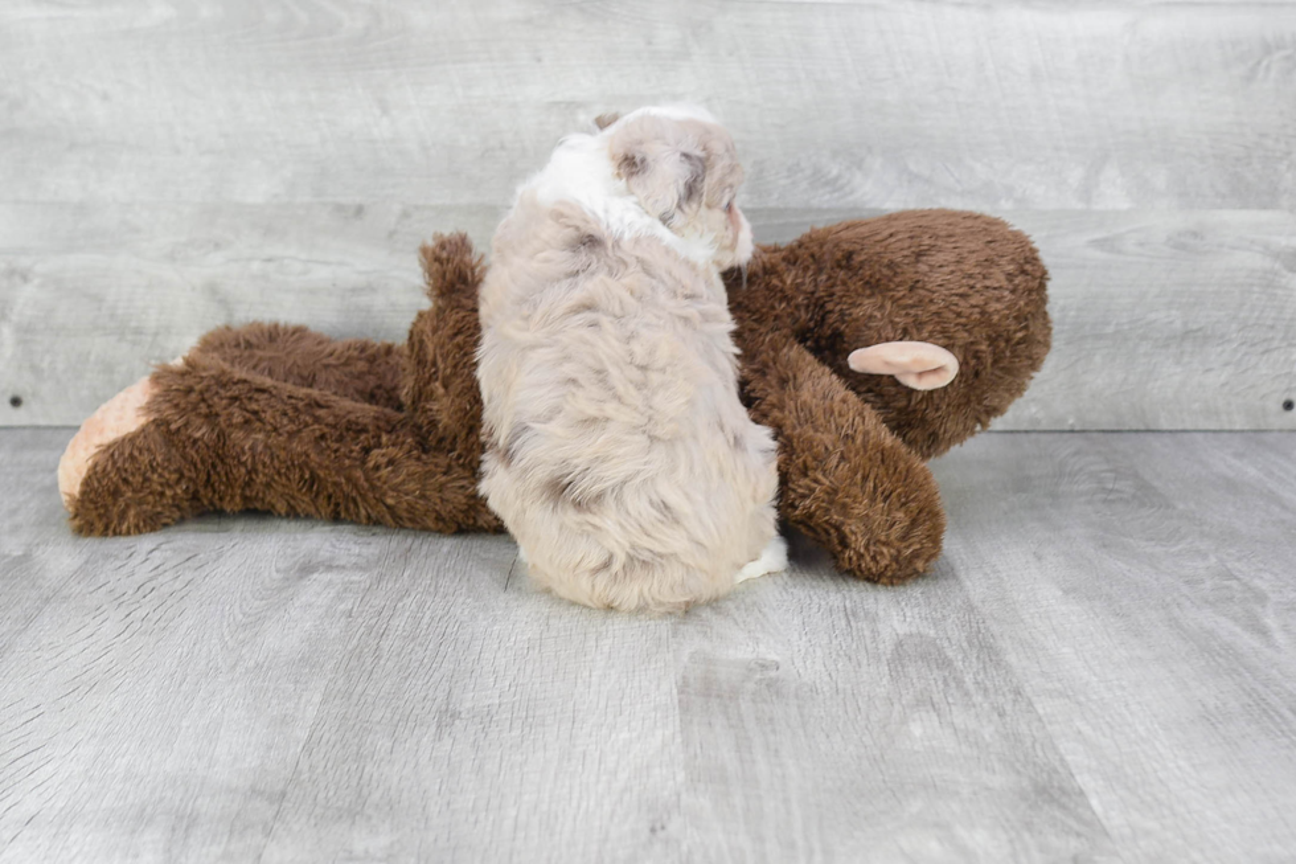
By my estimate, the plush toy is 90 centimeters from the camera.
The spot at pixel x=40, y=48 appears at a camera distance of 100 centimeters.
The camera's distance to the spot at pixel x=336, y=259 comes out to 104 centimeters.
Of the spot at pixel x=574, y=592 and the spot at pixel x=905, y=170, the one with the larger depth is the spot at pixel x=905, y=170.
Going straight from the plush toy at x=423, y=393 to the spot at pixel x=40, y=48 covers 36 centimeters.
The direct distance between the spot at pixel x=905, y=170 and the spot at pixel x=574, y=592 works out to 40 centimeters.
